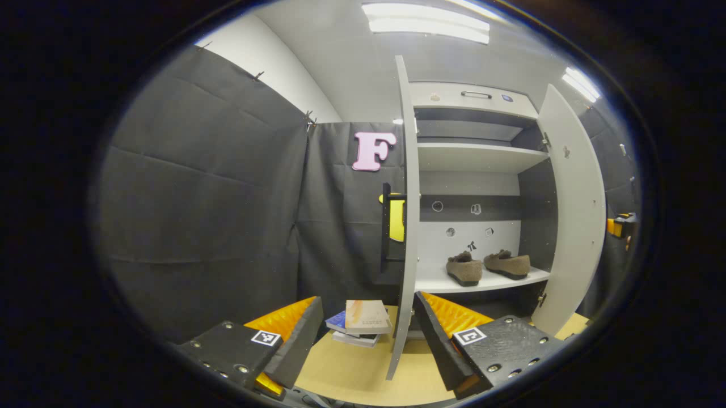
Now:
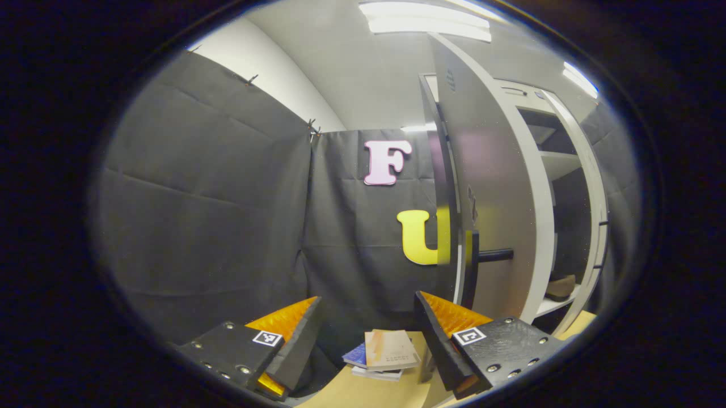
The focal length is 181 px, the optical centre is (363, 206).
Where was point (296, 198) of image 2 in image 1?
[293, 180]
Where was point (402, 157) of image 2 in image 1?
[387, 147]
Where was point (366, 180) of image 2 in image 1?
[354, 166]
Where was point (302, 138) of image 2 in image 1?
[300, 128]
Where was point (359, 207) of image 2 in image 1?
[347, 188]
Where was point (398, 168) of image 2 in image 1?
[383, 156]
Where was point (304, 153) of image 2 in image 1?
[301, 140]
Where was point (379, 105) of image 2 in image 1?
[374, 98]
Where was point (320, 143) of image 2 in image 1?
[316, 132]
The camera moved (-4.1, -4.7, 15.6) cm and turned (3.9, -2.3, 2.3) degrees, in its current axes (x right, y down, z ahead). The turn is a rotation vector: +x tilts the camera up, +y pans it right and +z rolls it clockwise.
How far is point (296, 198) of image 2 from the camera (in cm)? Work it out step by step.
Match in image 1: (293, 180)
Lens distortion: small
Without the rotation = (293, 180) rotated by (-3.9, 2.3, -2.3) degrees = (301, 195)
Parallax in x = 301 − 296 = 5 px, too small to triangulate
Depth by eye ≈ 93.7 cm
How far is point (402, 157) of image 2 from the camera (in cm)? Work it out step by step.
Match in image 1: (387, 147)
Lens distortion: too large to triangulate
Depth by eye ≈ 105.5 cm
